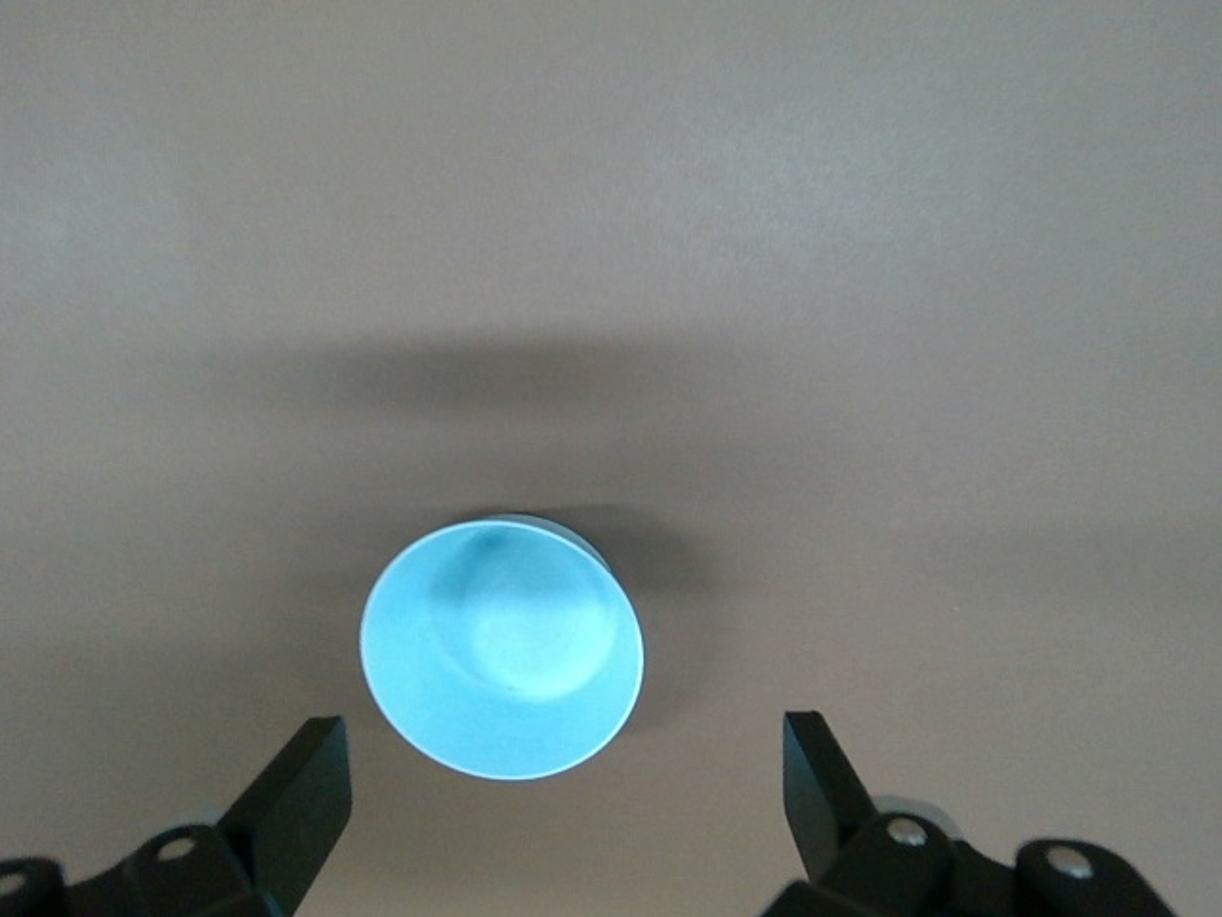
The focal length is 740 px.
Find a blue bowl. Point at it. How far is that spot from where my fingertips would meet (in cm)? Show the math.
Where the fingertips would meet: pixel (567, 730), depth ≈ 16.4 cm
Blue bowl: pixel (503, 650), depth ≈ 35.5 cm
Forward = object depth - fingertip depth = 35.5 - 16.4 = 19.1 cm
Right of the fingertips ≈ -4.3 cm
Down from the fingertips ≈ 3.1 cm
Distance = sqrt(forward^2 + right^2 + down^2) = sqrt(19.1^2 + (-4.3)^2 + 3.1^2) = 19.8 cm
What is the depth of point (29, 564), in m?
0.366
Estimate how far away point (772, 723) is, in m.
0.362
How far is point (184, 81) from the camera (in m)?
0.305
